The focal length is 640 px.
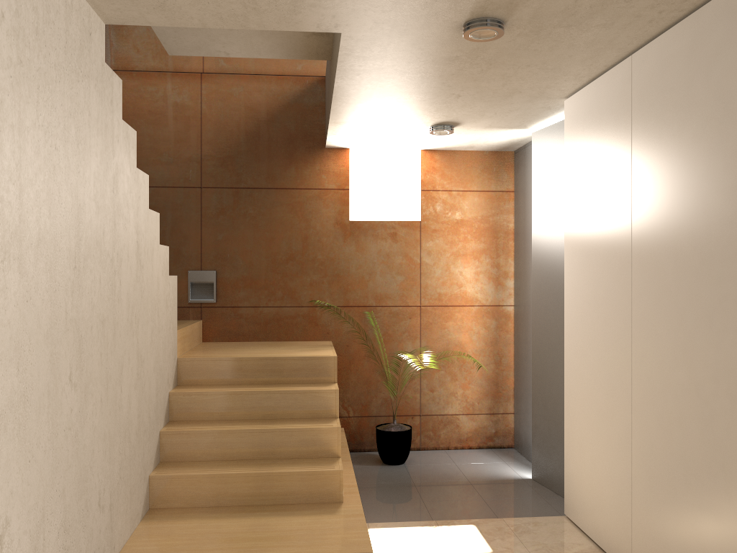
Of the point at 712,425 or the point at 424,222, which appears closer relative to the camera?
the point at 712,425

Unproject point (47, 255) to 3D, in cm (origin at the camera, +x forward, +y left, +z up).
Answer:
(210, 106, 7)

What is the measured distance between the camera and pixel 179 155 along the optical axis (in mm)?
5170

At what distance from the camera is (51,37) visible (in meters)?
2.13

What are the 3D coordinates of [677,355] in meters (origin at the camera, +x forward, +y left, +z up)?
(2.65, -1.28, -0.33)

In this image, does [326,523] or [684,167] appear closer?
[684,167]

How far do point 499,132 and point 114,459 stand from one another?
339cm

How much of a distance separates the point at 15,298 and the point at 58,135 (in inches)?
25.2

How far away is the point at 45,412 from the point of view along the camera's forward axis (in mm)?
2085

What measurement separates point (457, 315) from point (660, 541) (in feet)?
9.13

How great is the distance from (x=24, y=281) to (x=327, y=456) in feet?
7.49

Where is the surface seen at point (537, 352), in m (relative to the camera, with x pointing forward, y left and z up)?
(4.54, -1.20, -0.54)

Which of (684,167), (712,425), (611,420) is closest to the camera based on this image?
(712,425)

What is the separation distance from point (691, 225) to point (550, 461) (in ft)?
7.66

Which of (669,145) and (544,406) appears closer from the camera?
(669,145)

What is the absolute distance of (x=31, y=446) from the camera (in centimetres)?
198

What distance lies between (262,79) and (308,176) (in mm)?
870

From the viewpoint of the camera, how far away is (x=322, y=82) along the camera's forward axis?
17.3 ft

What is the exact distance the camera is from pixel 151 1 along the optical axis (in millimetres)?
2470

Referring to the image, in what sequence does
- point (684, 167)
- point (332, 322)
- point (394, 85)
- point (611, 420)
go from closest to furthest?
1. point (684, 167)
2. point (611, 420)
3. point (394, 85)
4. point (332, 322)

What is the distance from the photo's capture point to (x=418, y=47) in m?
2.97

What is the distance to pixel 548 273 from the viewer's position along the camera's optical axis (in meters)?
4.40

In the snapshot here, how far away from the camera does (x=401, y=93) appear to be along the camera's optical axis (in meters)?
3.71
